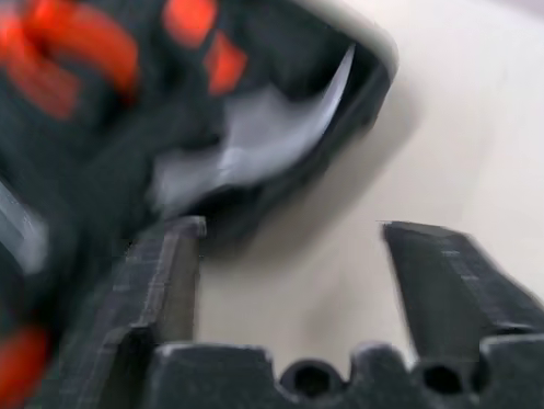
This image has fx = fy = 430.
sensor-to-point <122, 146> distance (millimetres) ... 175
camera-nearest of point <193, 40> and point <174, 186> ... point <174, 186>
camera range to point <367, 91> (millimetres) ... 188
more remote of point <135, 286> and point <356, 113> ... point <356, 113>
